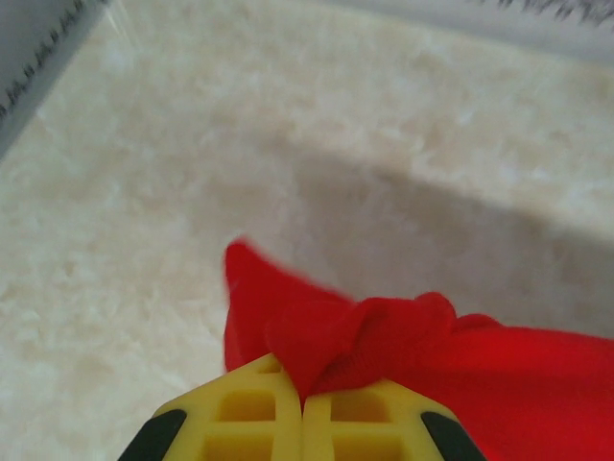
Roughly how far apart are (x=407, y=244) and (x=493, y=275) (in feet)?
0.25

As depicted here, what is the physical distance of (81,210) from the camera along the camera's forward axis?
0.33 m

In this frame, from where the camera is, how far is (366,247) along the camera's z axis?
12.75 inches

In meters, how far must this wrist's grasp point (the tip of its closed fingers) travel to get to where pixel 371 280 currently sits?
0.23

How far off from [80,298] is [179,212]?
0.10 meters

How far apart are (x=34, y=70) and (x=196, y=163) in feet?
0.81

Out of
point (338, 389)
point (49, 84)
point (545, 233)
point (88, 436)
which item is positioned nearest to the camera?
point (338, 389)

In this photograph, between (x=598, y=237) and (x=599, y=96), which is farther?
(x=599, y=96)

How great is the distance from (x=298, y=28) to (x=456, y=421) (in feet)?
1.45

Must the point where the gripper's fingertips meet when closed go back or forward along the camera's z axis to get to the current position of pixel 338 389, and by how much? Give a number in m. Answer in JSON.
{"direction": "back", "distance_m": 0.021}

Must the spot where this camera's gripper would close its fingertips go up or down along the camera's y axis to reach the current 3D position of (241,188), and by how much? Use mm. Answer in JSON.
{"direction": "up", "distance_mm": 75}

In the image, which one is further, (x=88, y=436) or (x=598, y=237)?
(x=598, y=237)

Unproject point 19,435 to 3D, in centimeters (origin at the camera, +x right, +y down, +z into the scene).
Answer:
(-19.6, 14.1, 26.1)

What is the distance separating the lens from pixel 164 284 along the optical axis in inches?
12.00

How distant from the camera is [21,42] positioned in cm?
40.8

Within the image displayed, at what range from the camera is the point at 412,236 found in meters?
0.33

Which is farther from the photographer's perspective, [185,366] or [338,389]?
[185,366]

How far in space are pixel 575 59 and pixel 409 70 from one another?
193mm

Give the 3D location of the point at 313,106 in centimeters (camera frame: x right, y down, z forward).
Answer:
(1.3, -12.8, 37.8)

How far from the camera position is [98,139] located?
354 mm

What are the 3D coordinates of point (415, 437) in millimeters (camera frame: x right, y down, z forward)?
(18, 31, 58)

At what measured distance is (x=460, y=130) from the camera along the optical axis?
1.227ft

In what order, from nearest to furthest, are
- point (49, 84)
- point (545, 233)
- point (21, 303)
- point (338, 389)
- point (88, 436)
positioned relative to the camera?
1. point (338, 389)
2. point (88, 436)
3. point (21, 303)
4. point (545, 233)
5. point (49, 84)

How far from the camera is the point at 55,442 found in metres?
0.26

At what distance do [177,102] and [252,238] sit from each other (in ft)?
0.54

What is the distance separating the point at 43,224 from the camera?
32.0 cm

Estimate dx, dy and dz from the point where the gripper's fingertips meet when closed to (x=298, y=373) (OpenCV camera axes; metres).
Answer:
(-0.001, -0.006, -0.016)
